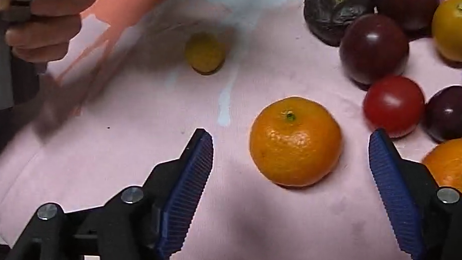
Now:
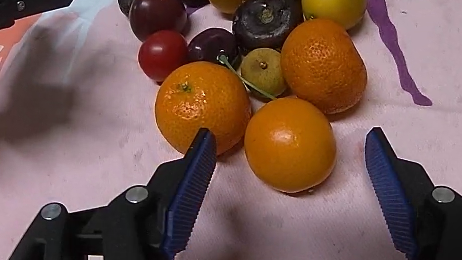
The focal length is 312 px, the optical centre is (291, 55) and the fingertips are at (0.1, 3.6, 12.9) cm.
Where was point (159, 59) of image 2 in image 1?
[397, 116]
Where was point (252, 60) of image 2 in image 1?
out of view
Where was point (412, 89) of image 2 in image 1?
out of view
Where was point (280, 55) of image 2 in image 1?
out of view
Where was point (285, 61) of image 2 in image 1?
out of view
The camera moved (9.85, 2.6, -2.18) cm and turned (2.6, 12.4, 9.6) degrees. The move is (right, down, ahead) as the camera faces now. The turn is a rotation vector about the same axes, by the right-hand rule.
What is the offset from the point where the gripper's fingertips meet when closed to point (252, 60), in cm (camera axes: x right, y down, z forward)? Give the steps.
In image 1: out of view, so can't triangulate
Estimated depth ≈ 15.4 cm
Right of the camera = (x − centre x) × depth / focal length = (252 − 291) × 15.4 / 312 = -1.9 cm
Down from the camera = (y − centre y) × depth / focal length = (60 − 55) × 15.4 / 312 = 0.2 cm
Offset = (right, down, depth) − fingertips = (-1.9, 0.2, 15.4) − (0.1, 3.6, 12.9) = (-2.0, -3.4, 2.5) cm
Between the fingers? no
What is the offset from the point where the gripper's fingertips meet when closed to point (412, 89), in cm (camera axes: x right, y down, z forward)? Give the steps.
In image 1: out of view, so can't triangulate
Estimated depth ≈ 15.4 cm
Right of the camera ≈ 6.3 cm
Down from the camera ≈ 1.8 cm
Offset = (right, down, depth) − fingertips = (6.3, 1.8, 15.4) − (0.1, 3.6, 12.9) = (6.2, -1.8, 2.5) cm
Between the fingers? no
